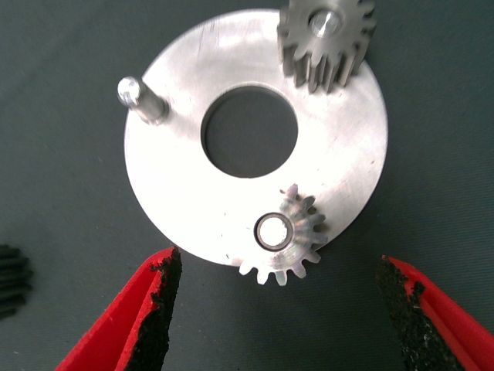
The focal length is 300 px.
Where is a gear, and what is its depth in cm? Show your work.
Location: (325, 35)
Endpoints: (279, 46), (367, 46)
Span in the image = 367 − 279 = 88 px
Real span ≈ 3.7 cm
Distance from the camera = focal length × real span / span in the image = 300 × 3.7 / 88 = 12.6 cm
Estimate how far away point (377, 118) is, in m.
0.15
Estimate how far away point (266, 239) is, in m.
0.14
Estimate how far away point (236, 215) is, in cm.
14.8
